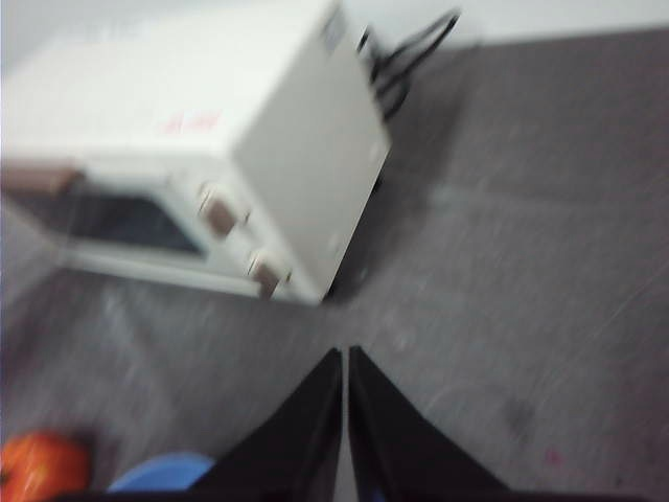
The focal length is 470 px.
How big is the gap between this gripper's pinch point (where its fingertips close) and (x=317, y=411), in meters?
0.036

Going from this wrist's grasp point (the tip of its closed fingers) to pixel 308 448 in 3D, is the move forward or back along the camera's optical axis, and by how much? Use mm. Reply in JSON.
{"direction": "back", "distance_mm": 47}

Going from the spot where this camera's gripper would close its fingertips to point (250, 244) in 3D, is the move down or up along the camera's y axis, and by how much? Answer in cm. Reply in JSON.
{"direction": "up", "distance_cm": 3.4}

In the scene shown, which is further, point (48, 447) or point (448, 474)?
point (48, 447)

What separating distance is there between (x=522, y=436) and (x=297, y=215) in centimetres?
21.6

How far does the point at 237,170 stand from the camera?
0.282 m

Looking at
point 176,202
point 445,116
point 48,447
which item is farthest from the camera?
point 445,116

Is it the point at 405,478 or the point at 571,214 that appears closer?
the point at 405,478

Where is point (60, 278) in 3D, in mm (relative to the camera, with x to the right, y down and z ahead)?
(-342, 35, 573)

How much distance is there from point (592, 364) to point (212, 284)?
335mm

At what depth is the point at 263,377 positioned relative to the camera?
1.325ft

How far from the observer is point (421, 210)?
1.540 feet

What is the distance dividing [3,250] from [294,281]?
506 millimetres

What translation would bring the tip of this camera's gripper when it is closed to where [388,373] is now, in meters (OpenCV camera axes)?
(0.035, 0.069, 0.250)

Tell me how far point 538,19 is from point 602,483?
20.68 inches

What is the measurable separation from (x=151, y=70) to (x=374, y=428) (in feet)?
1.209

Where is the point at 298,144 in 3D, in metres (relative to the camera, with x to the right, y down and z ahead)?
(-0.031, -0.074, 0.331)

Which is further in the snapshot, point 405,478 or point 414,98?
point 414,98

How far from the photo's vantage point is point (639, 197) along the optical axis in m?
0.407

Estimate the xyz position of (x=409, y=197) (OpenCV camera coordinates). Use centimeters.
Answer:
(6.9, -5.4, 48.7)

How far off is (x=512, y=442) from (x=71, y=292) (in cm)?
49.5

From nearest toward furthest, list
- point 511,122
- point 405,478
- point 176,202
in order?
point 405,478, point 176,202, point 511,122

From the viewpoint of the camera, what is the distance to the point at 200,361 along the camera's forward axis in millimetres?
434

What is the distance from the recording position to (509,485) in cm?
30.3

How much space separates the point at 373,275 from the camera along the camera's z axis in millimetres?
436

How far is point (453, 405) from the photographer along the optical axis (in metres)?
0.343

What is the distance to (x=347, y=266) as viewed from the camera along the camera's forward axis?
45.3 cm
